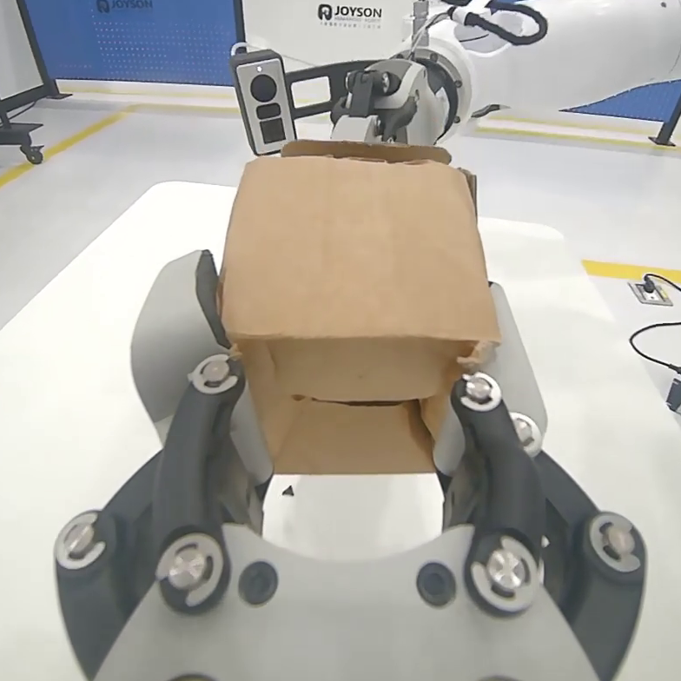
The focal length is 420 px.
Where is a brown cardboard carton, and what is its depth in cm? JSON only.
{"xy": [356, 303], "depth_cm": 10.0}
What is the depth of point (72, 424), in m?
0.298
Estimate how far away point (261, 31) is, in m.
2.627
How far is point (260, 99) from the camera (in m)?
0.283
